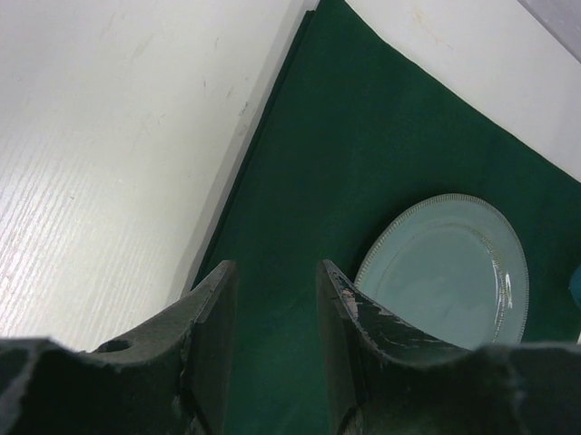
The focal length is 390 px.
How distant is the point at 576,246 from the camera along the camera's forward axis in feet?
1.527

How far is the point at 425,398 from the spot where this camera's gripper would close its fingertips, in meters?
0.104

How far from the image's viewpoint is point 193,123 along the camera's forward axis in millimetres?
278

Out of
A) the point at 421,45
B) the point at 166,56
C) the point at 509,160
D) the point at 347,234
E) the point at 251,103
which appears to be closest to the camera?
the point at 166,56

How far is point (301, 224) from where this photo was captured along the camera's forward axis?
1.029ft

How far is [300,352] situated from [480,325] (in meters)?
0.200

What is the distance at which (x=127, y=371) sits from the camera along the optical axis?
0.043 meters

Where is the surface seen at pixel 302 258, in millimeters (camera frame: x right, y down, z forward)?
(10, 33, 317)

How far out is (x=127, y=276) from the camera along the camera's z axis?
0.268 meters

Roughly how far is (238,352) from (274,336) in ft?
0.103

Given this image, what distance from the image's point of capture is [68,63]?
24.3cm

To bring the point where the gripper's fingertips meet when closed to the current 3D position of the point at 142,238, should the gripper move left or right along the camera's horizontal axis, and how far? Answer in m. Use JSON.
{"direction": "left", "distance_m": 0.097}

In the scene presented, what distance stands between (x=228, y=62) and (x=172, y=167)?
87 millimetres

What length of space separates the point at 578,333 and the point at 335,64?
440 mm

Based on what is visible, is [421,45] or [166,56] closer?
[166,56]

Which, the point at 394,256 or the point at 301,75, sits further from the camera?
the point at 394,256

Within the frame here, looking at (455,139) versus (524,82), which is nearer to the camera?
(455,139)

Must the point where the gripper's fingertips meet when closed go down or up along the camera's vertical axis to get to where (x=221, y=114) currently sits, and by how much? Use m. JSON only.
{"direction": "up", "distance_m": 0.094}

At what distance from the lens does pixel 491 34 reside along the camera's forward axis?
392 millimetres

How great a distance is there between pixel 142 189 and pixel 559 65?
1.510ft

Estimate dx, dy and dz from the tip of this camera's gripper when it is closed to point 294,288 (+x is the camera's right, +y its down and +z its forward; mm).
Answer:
(9, 38, 167)

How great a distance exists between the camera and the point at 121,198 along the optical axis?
0.262 meters

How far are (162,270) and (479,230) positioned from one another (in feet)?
0.962

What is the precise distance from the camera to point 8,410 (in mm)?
29

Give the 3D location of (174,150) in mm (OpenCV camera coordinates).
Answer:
(-82, -47, 274)

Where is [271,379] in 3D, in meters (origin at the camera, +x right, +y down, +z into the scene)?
(-0.015, 0.130, 0.314)

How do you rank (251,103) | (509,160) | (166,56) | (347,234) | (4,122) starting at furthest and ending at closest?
(509,160) > (347,234) > (251,103) > (166,56) > (4,122)
